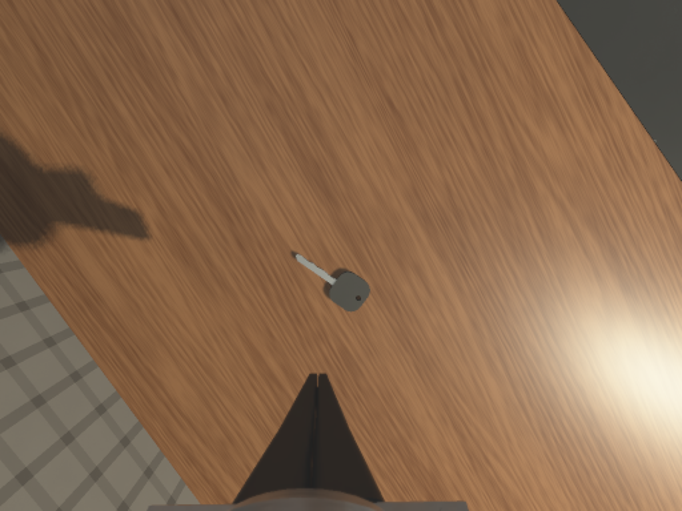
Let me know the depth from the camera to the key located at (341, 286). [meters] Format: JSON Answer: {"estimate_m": 0.241}
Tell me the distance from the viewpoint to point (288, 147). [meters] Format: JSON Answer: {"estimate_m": 0.229}
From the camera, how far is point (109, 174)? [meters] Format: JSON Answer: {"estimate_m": 0.233}
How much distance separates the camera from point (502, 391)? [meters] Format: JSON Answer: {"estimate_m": 0.258}
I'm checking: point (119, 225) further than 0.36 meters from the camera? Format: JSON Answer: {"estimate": false}
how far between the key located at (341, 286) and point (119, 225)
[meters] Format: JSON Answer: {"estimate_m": 0.163}
